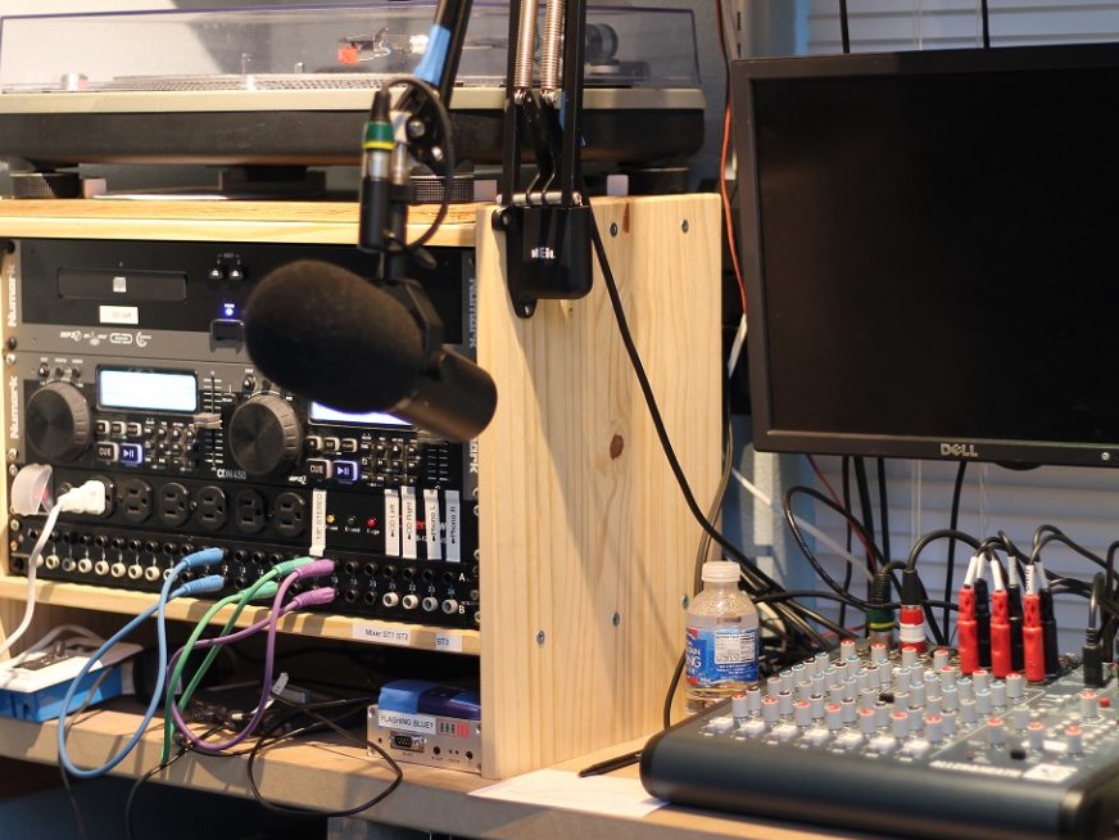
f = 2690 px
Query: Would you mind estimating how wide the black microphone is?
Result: 0.10 m
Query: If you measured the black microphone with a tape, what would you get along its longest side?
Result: 0.20 m
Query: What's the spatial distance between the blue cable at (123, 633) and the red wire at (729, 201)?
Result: 0.72 m
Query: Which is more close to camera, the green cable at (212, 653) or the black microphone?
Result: the black microphone
